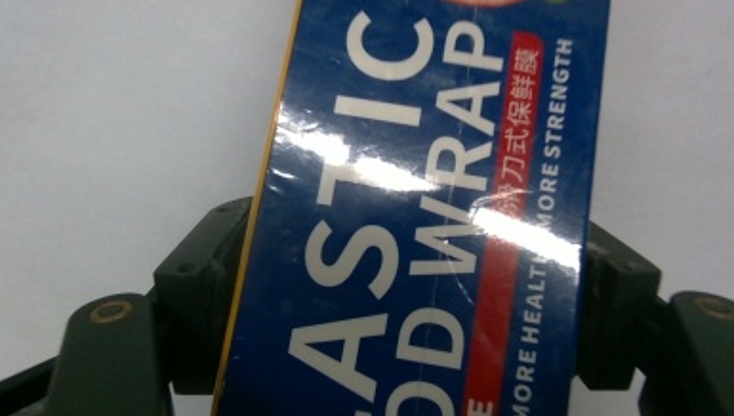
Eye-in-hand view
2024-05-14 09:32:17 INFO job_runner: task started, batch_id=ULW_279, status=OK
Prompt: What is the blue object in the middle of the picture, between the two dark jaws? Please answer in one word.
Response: Box

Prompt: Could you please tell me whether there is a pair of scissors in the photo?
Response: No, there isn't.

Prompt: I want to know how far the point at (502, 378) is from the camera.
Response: 5.3 cm.

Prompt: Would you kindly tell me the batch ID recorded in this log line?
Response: The batch ID is ULW_279.

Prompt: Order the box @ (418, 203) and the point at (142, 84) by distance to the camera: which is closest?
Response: The box @ (418, 203).

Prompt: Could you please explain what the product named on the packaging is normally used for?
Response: It is normally used for covering or wrapping food to keep it fresh.

